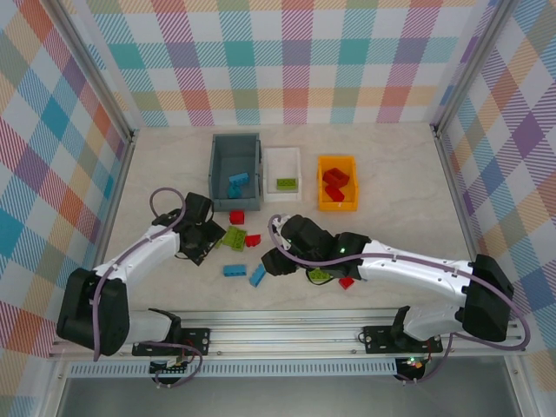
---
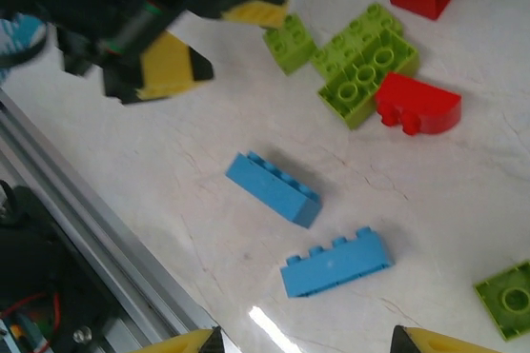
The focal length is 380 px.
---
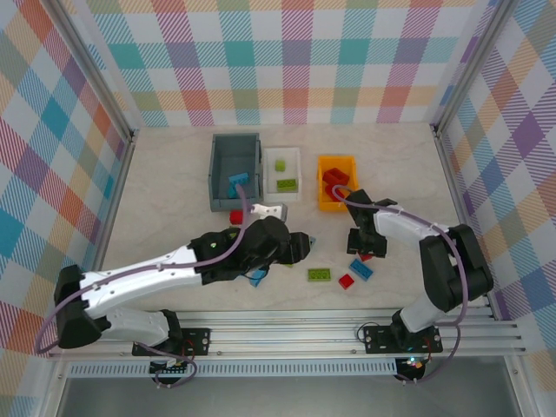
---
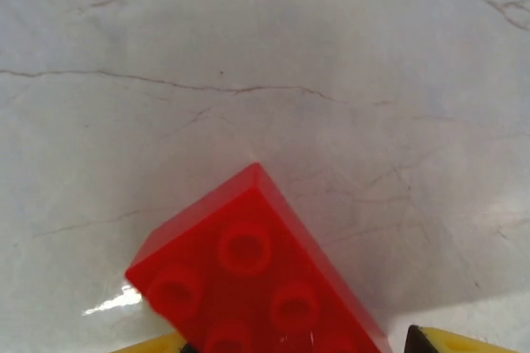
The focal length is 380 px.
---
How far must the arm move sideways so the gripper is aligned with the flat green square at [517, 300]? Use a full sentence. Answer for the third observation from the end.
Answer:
In the left-right direction, the flat green square at [517, 300] is displaced from the claw by 4.3 inches right.
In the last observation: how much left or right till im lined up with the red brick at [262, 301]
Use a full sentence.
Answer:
I need to move sideways to line up with the red brick at [262, 301], and the move is 0.4 inches left.
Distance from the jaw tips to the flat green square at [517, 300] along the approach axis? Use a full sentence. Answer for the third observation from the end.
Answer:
Ignoring sideways offset, the flat green square at [517, 300] is ahead of the fingertips along the gripper's axis by 3.3 inches.
